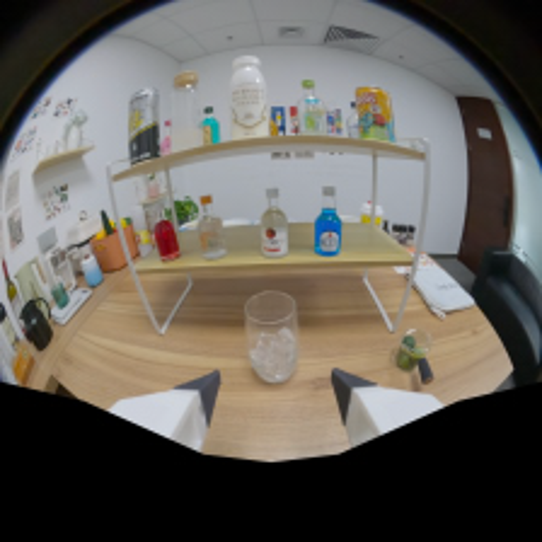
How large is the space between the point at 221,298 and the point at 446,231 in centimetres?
289.2

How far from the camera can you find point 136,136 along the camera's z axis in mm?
219

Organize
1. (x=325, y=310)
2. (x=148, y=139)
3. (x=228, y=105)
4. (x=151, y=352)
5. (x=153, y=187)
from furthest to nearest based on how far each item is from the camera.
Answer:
(x=228, y=105)
(x=153, y=187)
(x=325, y=310)
(x=151, y=352)
(x=148, y=139)

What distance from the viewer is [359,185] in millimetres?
1873

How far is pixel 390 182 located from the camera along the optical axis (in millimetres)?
1815

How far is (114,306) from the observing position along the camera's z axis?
48.2 centimetres

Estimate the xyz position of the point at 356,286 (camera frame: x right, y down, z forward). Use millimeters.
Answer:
(218, 36, 507)

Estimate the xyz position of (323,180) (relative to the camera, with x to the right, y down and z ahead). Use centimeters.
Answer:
(50.5, -90.0, 188.4)

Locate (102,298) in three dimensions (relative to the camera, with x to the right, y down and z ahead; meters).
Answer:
(-0.543, 0.085, 0.516)

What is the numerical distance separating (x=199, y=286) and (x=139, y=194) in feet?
3.88

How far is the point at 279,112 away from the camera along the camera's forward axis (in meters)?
1.56

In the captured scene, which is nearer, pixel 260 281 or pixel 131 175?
pixel 131 175

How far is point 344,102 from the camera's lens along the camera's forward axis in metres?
1.45

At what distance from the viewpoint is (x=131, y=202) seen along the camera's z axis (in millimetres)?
1172

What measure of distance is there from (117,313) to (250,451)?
48.3cm

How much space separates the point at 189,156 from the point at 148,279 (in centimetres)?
51.3

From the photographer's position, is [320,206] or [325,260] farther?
[320,206]

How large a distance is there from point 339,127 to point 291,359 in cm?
211.3

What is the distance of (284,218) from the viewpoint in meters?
0.28

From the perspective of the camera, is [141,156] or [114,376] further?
[114,376]

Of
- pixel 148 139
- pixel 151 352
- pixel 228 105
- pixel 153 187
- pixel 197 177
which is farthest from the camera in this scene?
pixel 197 177

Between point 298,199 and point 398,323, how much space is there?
6.083ft

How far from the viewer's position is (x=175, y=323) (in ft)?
1.40
